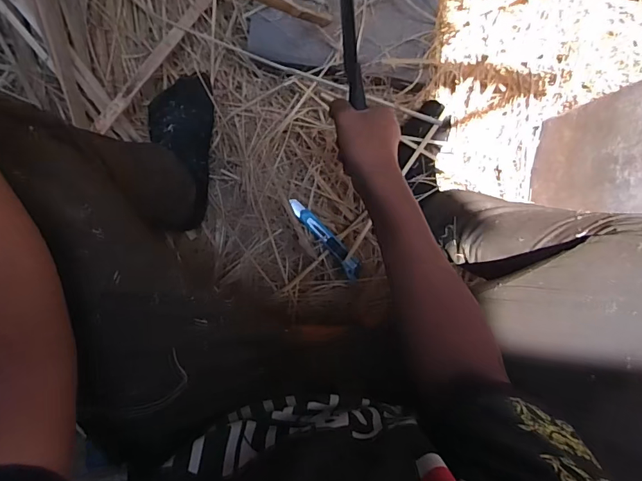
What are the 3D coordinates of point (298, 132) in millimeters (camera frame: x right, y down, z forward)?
(-37, -178, 727)

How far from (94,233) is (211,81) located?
0.486 meters

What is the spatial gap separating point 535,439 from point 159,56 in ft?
2.246

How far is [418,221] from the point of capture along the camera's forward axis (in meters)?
0.445

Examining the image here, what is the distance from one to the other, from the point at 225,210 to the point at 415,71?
37.3cm

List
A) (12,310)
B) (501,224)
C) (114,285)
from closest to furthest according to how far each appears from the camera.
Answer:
(12,310)
(114,285)
(501,224)

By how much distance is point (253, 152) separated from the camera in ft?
2.352

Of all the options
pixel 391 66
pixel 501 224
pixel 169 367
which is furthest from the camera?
pixel 391 66

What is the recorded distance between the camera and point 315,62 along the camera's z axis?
67.1cm

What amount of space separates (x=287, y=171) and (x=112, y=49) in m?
0.340

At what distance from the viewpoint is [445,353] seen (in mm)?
408

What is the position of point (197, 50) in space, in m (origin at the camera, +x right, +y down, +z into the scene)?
(-0.205, -0.315, 0.737)

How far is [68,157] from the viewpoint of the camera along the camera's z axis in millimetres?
321

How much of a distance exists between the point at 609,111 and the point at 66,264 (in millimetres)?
715

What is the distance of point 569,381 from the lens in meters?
0.523

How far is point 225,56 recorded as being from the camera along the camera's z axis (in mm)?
736

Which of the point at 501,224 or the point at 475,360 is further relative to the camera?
the point at 501,224

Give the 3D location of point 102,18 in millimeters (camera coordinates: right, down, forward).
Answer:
(-347, -353, 707)

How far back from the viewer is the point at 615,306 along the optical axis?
1.295ft

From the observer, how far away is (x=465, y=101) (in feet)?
2.482

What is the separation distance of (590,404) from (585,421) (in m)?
0.021

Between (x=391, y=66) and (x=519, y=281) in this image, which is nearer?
(x=519, y=281)

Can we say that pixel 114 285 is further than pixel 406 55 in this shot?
No
